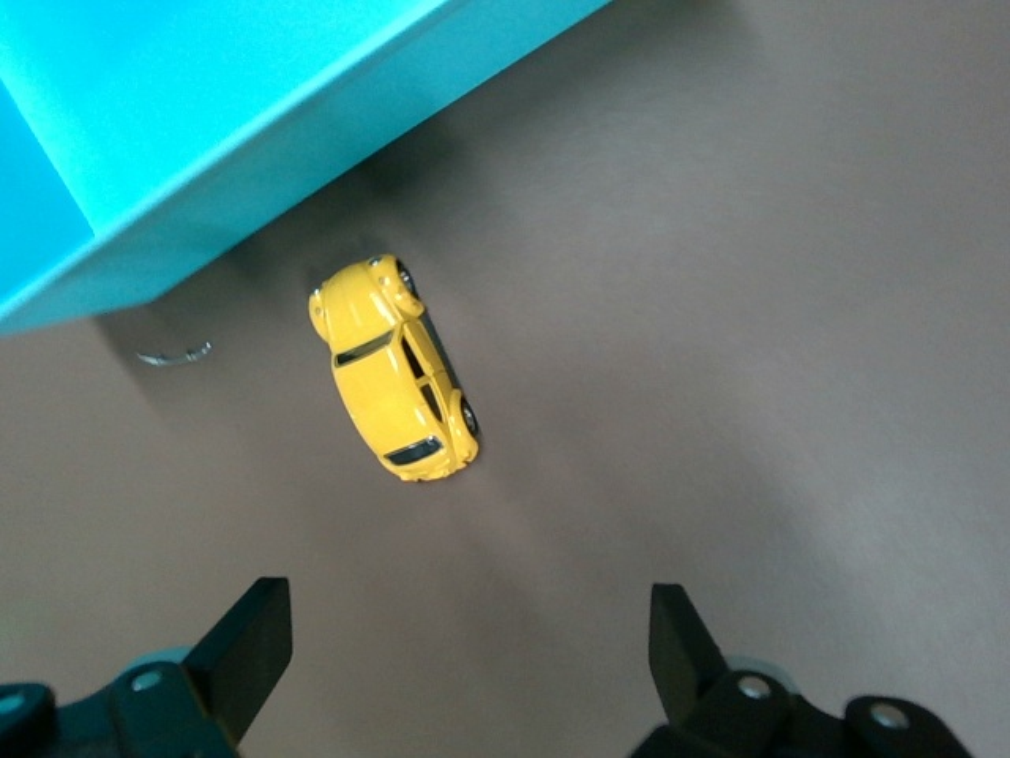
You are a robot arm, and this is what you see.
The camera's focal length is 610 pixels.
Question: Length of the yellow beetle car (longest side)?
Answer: 103 millimetres

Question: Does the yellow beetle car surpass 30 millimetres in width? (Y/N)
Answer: Y

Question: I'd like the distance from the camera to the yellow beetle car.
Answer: 257 millimetres

